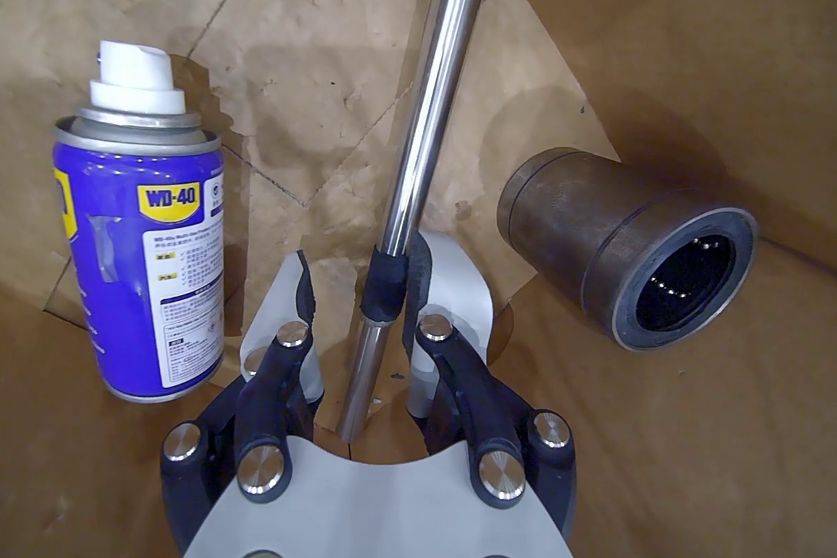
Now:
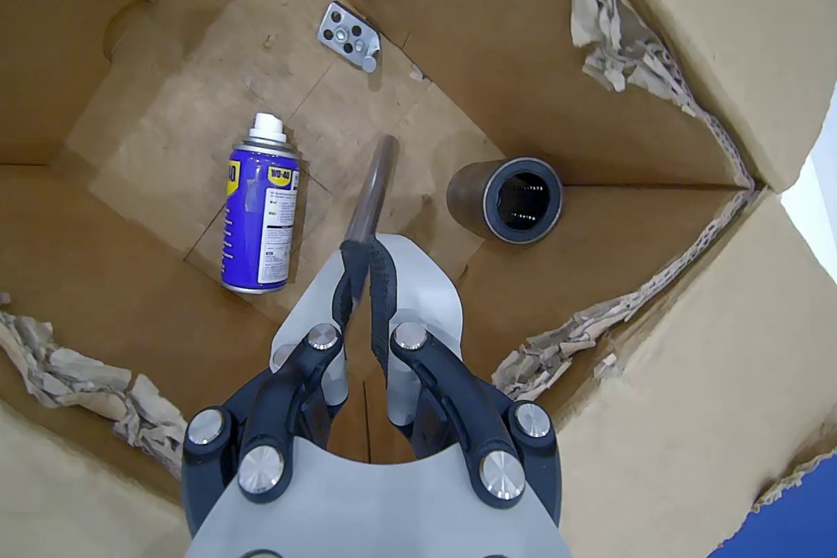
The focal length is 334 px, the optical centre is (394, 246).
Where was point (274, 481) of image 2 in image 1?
on the gripper
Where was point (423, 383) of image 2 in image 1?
on the gripper
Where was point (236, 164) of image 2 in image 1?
[62, 180]
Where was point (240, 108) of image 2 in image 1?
[82, 19]
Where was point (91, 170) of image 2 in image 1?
out of view
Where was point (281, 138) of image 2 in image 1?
[170, 105]
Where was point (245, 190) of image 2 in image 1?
[93, 238]
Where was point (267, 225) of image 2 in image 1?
[161, 299]
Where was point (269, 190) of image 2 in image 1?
[150, 237]
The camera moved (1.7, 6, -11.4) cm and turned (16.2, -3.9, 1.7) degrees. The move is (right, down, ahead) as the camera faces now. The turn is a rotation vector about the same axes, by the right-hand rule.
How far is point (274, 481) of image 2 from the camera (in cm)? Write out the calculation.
In image 1: it moves with the camera, so can't triangulate
Estimated depth ≈ 6.1 cm
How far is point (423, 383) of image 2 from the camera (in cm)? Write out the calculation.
In image 1: it moves with the camera, so can't triangulate
Estimated depth ≈ 7.7 cm
